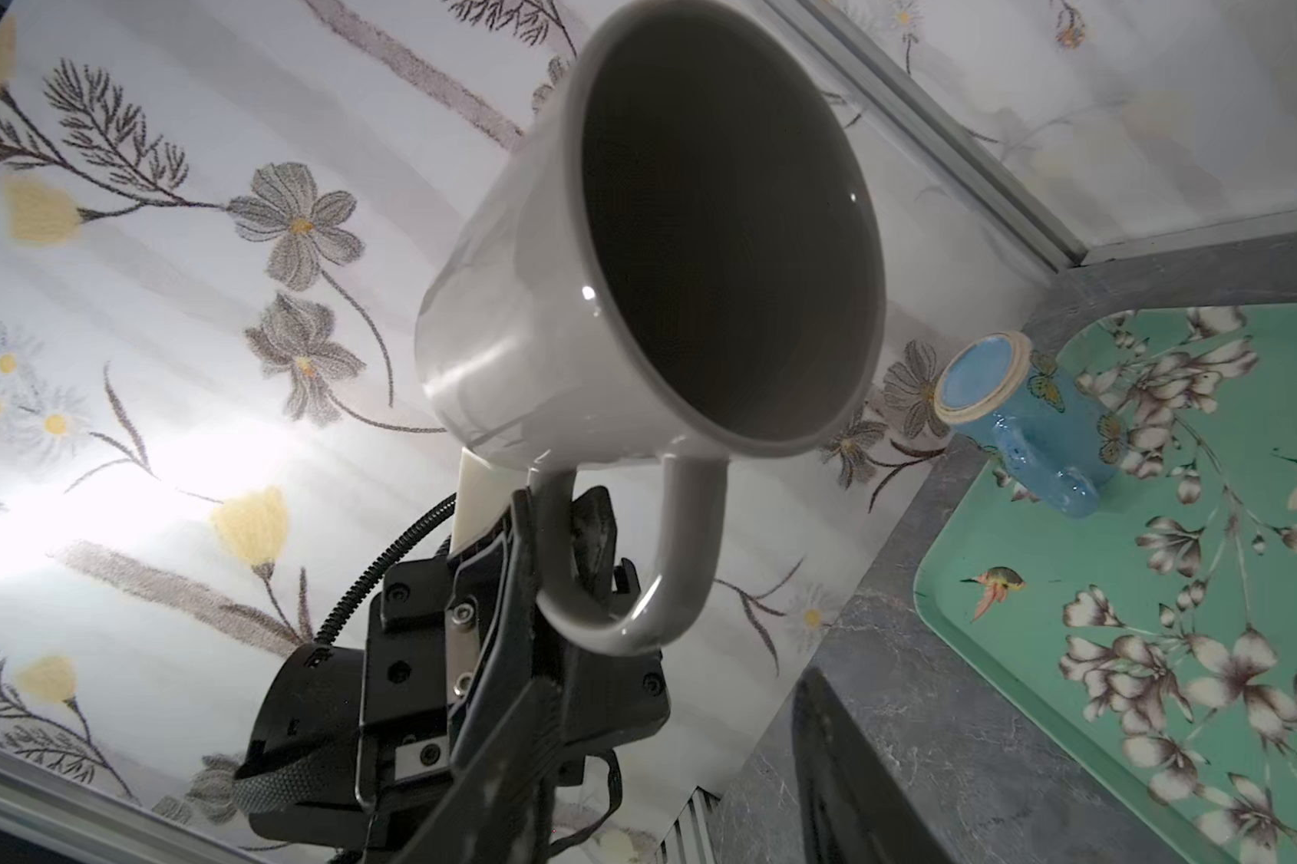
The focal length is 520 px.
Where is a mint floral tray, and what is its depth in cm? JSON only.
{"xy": [1189, 637], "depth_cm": 30.6}
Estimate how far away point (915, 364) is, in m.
0.61
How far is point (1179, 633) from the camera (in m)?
0.31
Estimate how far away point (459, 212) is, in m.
0.52
